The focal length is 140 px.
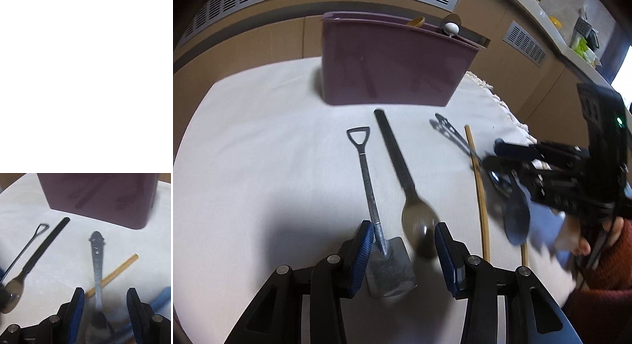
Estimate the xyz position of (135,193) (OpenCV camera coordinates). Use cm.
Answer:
(5.5, -7.3, 13.9)

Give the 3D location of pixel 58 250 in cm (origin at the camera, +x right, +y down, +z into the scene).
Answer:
(-3.6, -1.1, 18.6)

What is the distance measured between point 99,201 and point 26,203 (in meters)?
0.19

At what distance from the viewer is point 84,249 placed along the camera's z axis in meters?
0.18

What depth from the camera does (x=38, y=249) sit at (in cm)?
19.2

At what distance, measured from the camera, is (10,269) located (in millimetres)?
183

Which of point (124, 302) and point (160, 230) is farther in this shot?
point (160, 230)

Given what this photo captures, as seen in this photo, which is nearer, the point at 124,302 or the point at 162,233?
the point at 124,302

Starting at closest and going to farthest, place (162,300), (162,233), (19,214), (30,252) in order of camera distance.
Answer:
(162,300) → (162,233) → (30,252) → (19,214)

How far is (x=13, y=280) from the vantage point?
17.0 cm

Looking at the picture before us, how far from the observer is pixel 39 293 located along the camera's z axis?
155mm

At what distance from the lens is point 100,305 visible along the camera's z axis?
5.34 inches

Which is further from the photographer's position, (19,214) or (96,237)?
(19,214)

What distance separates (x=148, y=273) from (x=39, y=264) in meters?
0.13

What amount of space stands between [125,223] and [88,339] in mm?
151

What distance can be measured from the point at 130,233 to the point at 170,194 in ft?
0.48

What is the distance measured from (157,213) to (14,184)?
0.43 m

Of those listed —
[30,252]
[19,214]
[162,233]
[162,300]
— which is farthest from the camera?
[19,214]

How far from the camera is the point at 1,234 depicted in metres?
0.23

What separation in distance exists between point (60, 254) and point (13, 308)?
92mm

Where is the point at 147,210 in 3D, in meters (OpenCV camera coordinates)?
(0.078, -0.061, 0.161)

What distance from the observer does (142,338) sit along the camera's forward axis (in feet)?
0.21

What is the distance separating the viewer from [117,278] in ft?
0.49
